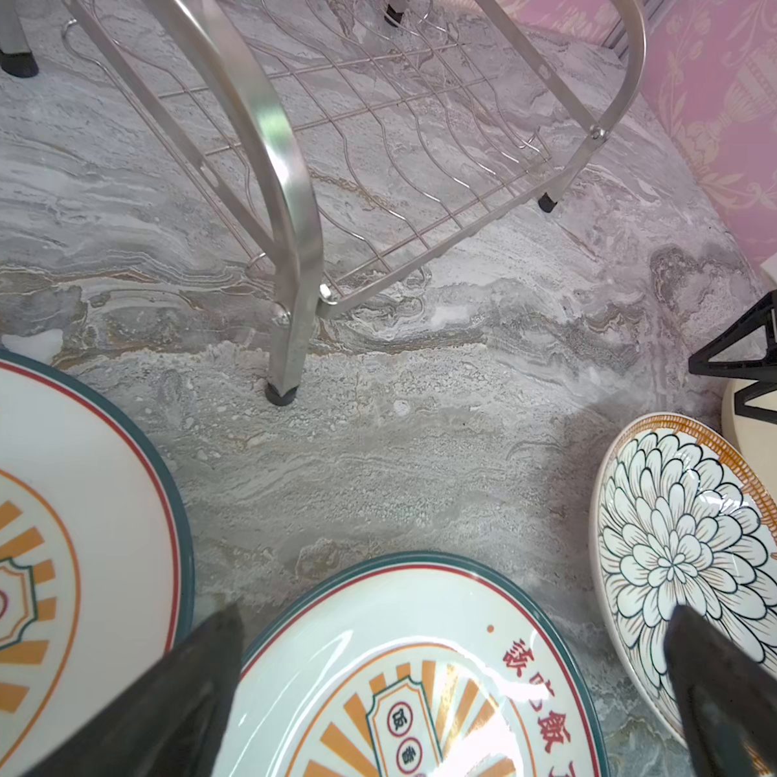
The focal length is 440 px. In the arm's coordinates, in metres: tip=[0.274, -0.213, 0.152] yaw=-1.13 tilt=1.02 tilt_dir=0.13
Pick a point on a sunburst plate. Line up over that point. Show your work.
Sunburst plate: at (408, 671)
Where the gripper would land: (323, 629)
Offset right in the image ≈ 0.046 m
Offset up in the image ≈ -0.017 m
Image right, in the arm's axes = (cos(yaw), sin(yaw)) = (cos(-1.13), sin(-1.13)) = (0.427, -0.904)
Image up, in the arm's axes = (-sin(yaw), cos(yaw)) = (0.904, 0.427)
Move = offset right × image right + offset up × image up = 0.046 × (0.427, -0.904) + (-0.017) × (0.904, 0.427) = (0.004, -0.049) m
Goal = tip + move = (0.274, -0.213) + (0.004, -0.049) = (0.278, -0.262) m
Length of the move = √(0.004² + (-0.049)²) = 0.049 m
Lined up before moving (within 0.02 m)? 0.049 ≥ 0.02, so no
